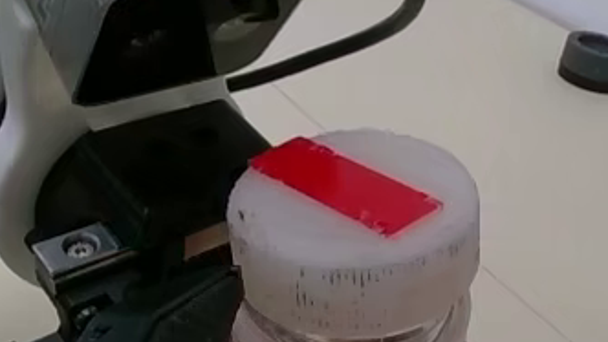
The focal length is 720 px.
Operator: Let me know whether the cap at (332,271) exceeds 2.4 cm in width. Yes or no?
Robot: Yes.
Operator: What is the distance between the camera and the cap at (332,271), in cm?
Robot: Roughly 10.3 cm from the viewpoint.
